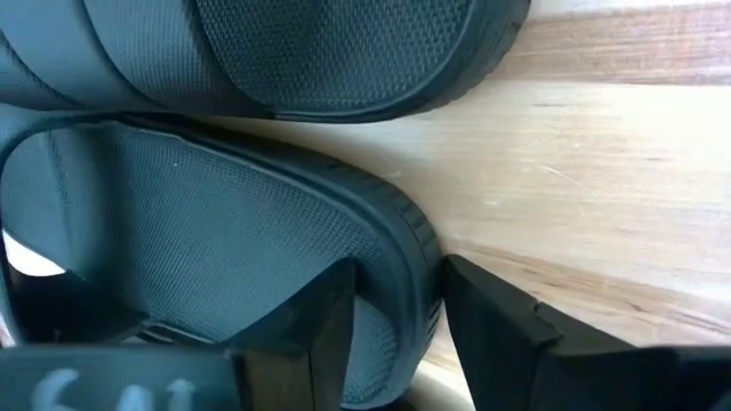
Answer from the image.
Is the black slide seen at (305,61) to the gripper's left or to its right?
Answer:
Pretty sure it's left.
